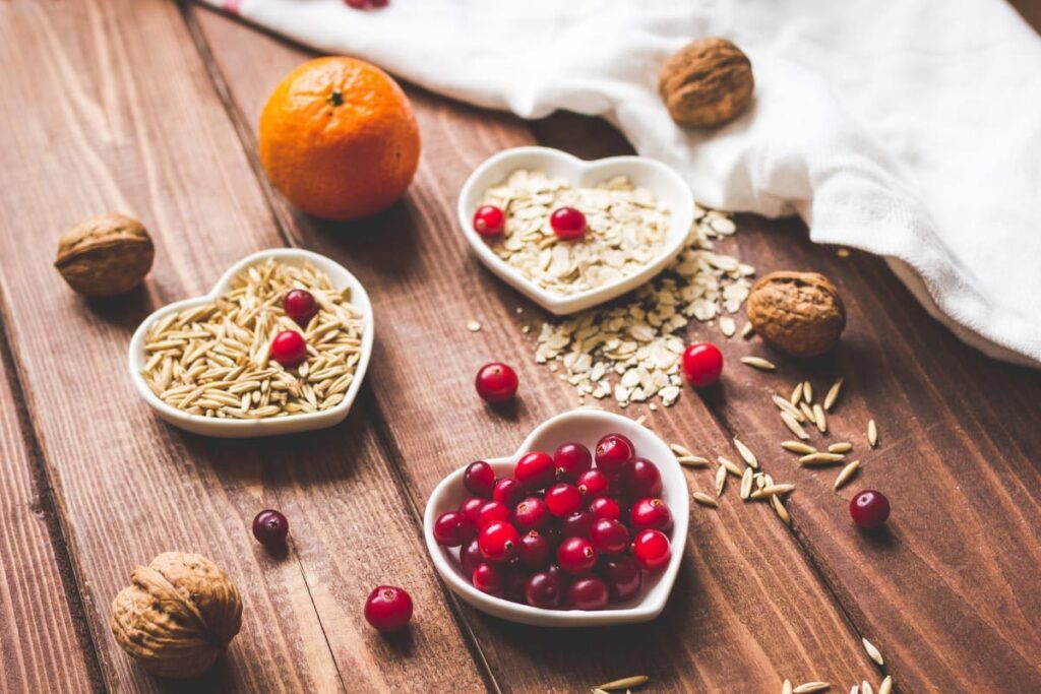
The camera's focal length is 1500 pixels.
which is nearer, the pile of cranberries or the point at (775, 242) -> The pile of cranberries is closer to the camera.
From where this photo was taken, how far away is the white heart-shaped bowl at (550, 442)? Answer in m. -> The camera is 0.521 metres from the white heart-shaped bowl at (550, 442).
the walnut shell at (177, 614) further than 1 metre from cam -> no
